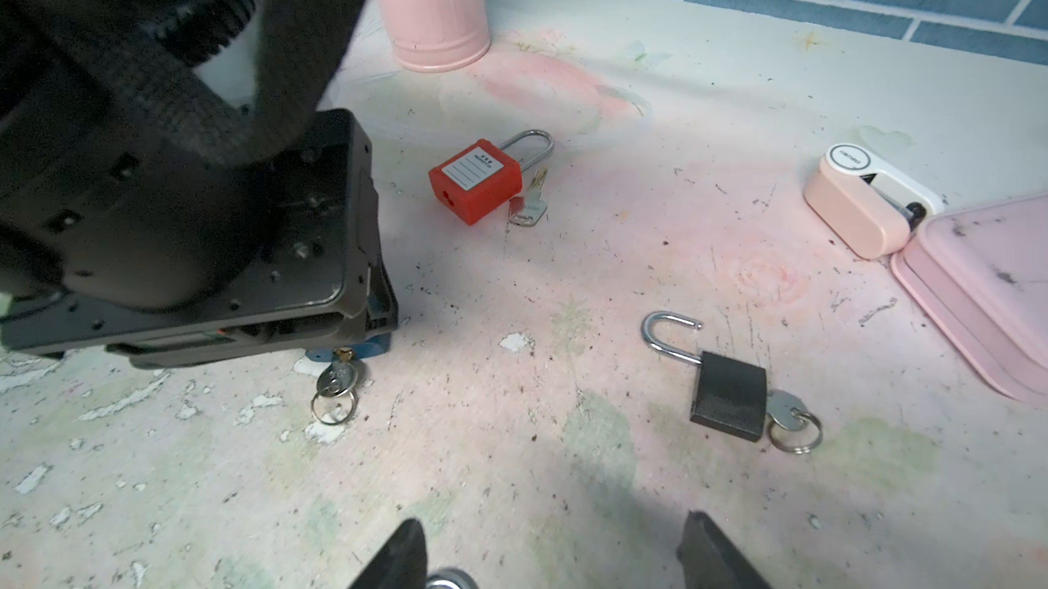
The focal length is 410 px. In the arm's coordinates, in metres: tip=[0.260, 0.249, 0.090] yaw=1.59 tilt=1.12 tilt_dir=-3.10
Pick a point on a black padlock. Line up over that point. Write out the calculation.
Black padlock: at (731, 383)
Spot straight below the gripper: (557, 576)
Offset right in the image: about 0.079 m
Offset up in the image: about 0.065 m
Image right, in the arm's axes = (cos(yaw), sin(yaw)) = (cos(1.59), sin(1.59)) = (-0.019, 1.000)
Image up, in the arm's axes = (-sin(yaw), cos(yaw)) = (-1.000, -0.019)
Move = offset right * image right + offset up * image up = 0.079 * (-0.019, 1.000) + 0.065 * (-1.000, -0.019) = (-0.067, 0.078) m
New position = tip + move = (0.260, 0.249) + (-0.067, 0.078) = (0.193, 0.327) m
Length of the move = sqrt((-0.067)^2 + 0.078^2) = 0.103 m
Lined up to begin with (within 0.02 m)? 0.103 >= 0.02, so no
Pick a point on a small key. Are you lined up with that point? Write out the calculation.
Small key: at (527, 208)
Spot straight below the gripper: (557, 576)
Offset right in the image: about -0.012 m
Offset up in the image: about 0.187 m
Image right, in the arm's axes = (cos(yaw), sin(yaw)) = (cos(1.59), sin(1.59)) = (-0.019, 1.000)
Image up, in the arm's axes = (-sin(yaw), cos(yaw)) = (-1.000, -0.019)
Move = offset right * image right + offset up * image up = -0.012 * (-0.019, 1.000) + 0.187 * (-1.000, -0.019) = (-0.187, -0.016) m
New position = tip + move = (0.260, 0.249) + (-0.187, -0.016) = (0.073, 0.233) m
Length of the move = sqrt((-0.187)^2 + (-0.016)^2) = 0.188 m
Lined up (within 0.02 m)? 0.188 >= 0.02, so no
